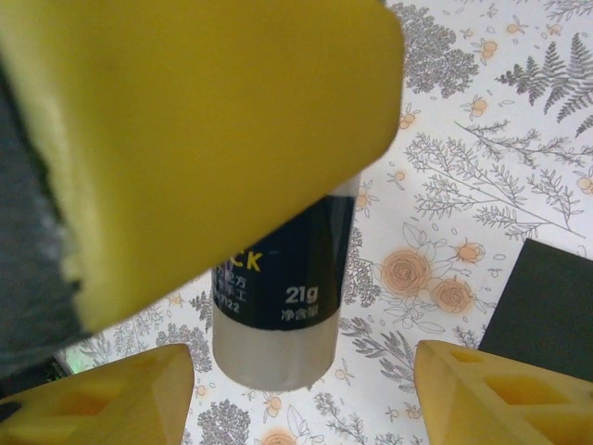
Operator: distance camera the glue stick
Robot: 5.4 cm.
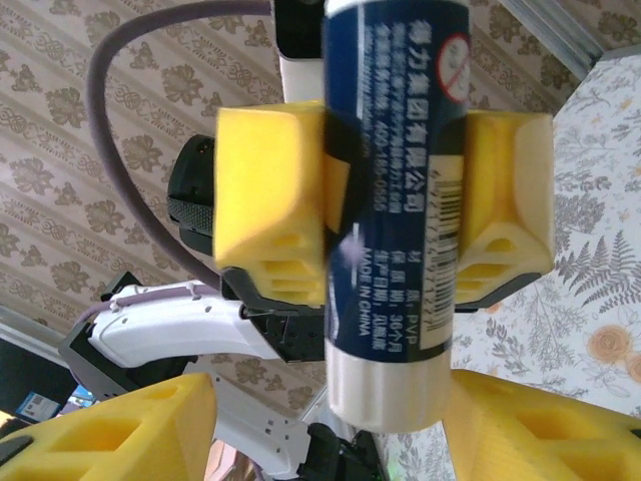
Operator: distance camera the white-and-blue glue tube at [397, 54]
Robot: 5.8 cm.
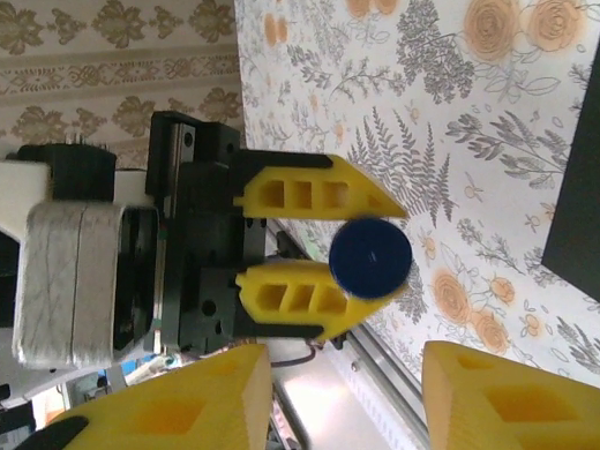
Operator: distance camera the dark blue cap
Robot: 13.3 cm.
